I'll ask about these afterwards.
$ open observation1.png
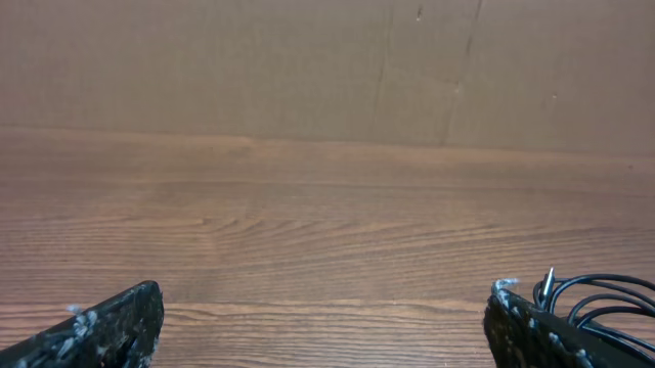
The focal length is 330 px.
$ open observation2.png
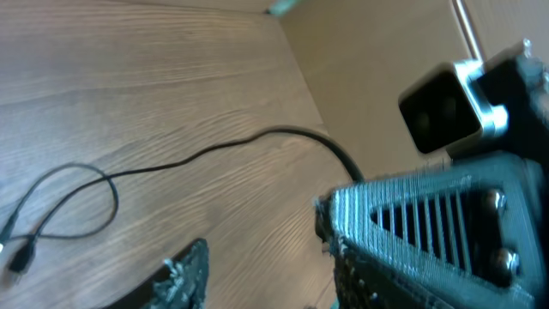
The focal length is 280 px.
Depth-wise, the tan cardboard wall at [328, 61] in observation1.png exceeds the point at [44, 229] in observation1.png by 21.0 cm.
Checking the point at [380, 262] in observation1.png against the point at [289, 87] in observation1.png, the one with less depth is the point at [380, 262] in observation1.png.
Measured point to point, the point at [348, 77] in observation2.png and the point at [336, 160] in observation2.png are 26.4 cm apart.
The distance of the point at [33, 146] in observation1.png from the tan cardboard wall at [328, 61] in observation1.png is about 48.5 cm.
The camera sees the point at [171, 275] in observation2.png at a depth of 6.6 cm.
